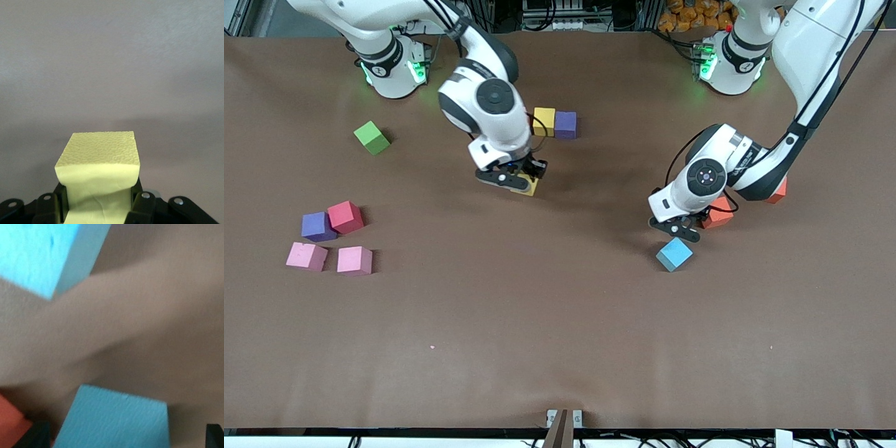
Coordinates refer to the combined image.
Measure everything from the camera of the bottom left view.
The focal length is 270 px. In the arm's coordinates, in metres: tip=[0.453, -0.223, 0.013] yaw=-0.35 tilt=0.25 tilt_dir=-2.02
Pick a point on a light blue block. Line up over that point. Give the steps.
Light blue block: at (112, 440)
Going straight down, the gripper lands at: (127, 437)
Gap right in the picture ≈ -0.006 m
Gap up in the picture ≈ 0.017 m
Picture right, in the arm's axes = (cos(yaw), sin(yaw)) = (cos(-0.35), sin(-0.35)) = (0.939, -0.343)
Picture up, in the arm's axes = (-sin(yaw), cos(yaw)) = (0.343, 0.939)
Move = gap right × picture right + gap up × picture up = -0.006 × (0.939, -0.343) + 0.017 × (0.343, 0.939) = (0.000, 0.018) m
New position = tip + move = (0.453, -0.223) + (0.000, 0.018) = (0.453, -0.205) m
Length of the move = √(0.000² + 0.018²) = 0.018 m
Lined up before the move (within 0.02 m)? 0.018 < 0.02, so yes
